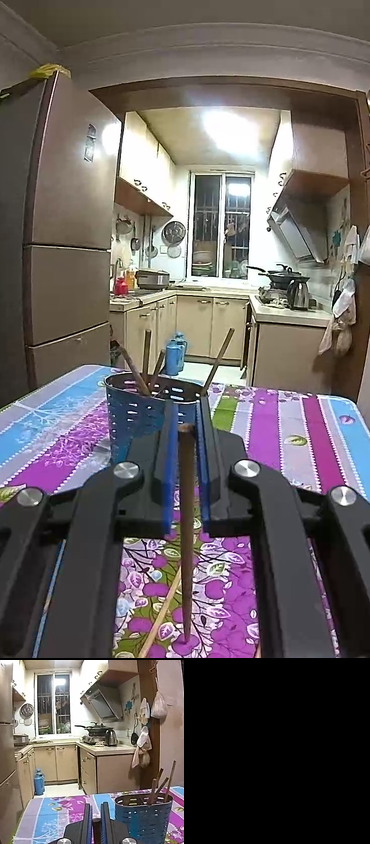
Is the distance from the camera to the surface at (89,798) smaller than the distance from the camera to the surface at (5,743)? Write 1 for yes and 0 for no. 1
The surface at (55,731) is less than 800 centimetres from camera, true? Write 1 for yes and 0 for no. 1
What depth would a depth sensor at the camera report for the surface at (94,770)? Looks like 191.4 centimetres.
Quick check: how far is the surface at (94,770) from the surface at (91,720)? Best guess: 188.4 centimetres.
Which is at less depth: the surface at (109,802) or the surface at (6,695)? The surface at (109,802), by the look of it.
